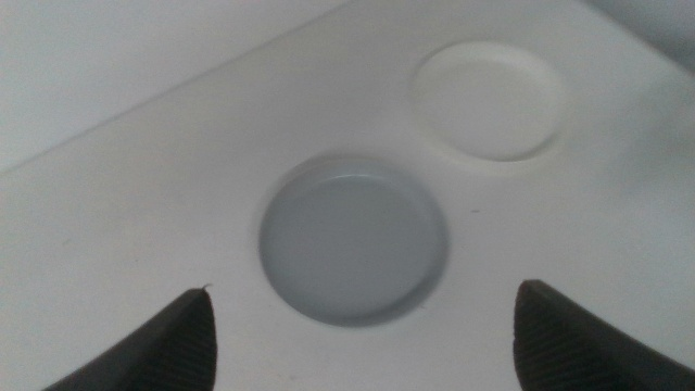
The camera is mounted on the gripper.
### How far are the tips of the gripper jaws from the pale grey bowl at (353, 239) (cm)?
38.2 cm.

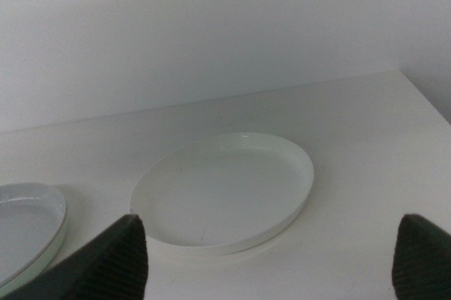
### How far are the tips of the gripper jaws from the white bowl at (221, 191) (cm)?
30.1 cm.

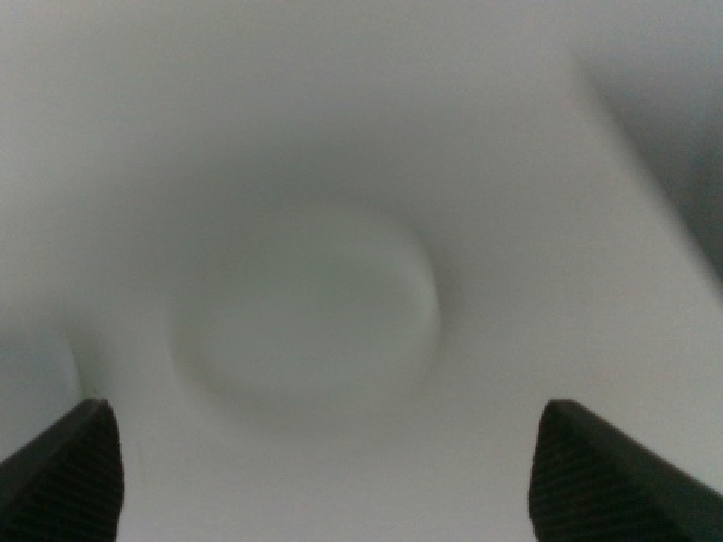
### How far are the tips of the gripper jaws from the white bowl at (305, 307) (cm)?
37.6 cm.

